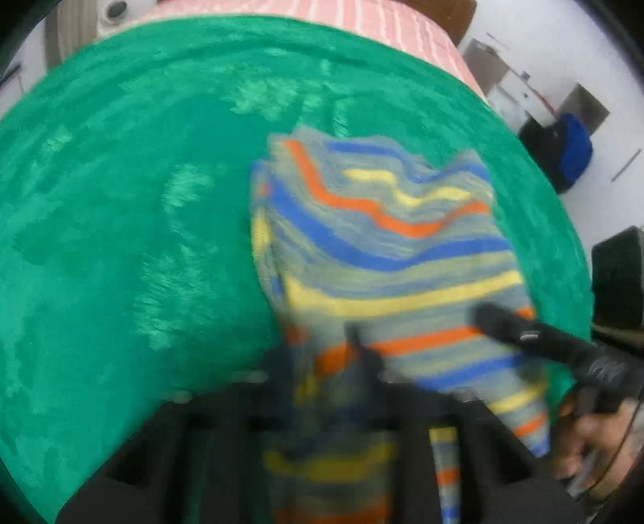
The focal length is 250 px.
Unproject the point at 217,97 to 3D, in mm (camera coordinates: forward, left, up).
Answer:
(143, 73, 126)

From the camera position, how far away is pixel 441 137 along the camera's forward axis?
0.211 metres

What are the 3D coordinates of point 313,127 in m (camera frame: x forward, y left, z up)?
(0.151, 0.002, 0.095)

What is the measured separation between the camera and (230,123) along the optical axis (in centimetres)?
13.3

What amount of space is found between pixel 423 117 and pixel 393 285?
0.220 m

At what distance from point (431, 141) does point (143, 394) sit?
27.1 cm

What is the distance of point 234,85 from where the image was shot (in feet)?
0.507

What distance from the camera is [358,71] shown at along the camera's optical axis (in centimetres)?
23.5

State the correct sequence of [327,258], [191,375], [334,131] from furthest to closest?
[334,131]
[327,258]
[191,375]

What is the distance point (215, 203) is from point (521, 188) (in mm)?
349

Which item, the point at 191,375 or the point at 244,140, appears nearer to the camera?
the point at 191,375

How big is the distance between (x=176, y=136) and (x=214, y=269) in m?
0.091

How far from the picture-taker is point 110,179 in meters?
0.095

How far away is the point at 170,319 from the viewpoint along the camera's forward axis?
3.29 inches

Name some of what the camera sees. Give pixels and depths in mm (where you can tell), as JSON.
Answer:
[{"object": "blue bag", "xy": [575, 148]}, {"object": "dark box", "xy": [616, 274]}, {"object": "small knitted garment", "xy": [382, 241]}, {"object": "green blanket", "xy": [120, 222], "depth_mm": 89}]

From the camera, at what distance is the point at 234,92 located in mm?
150

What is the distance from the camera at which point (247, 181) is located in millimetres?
119

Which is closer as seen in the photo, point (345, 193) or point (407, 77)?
point (345, 193)
